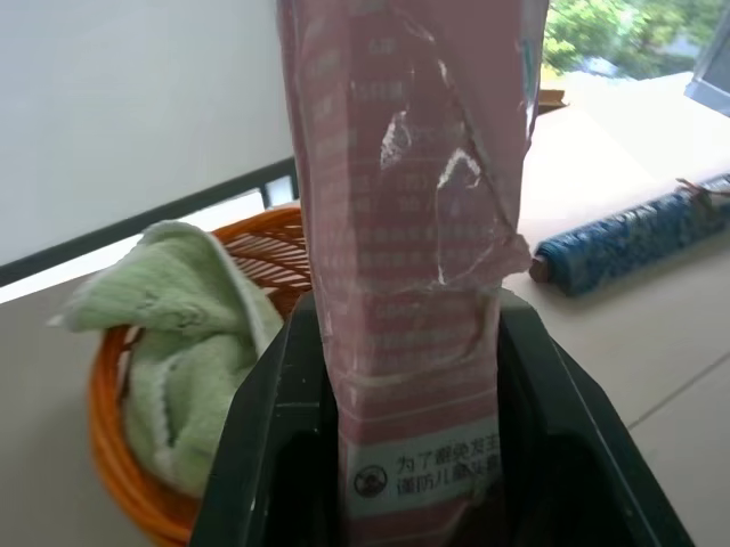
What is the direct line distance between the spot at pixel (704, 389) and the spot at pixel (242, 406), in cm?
About 43.8 cm.
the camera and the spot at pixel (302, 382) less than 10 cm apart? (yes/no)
yes
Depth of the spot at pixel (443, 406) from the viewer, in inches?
It's roughly 2.2 in from the lens.
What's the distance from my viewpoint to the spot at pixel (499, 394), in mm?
The depth is 66 mm.
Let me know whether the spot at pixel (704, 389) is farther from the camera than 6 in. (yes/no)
yes
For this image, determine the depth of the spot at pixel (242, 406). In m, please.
I'd estimate 0.061 m.
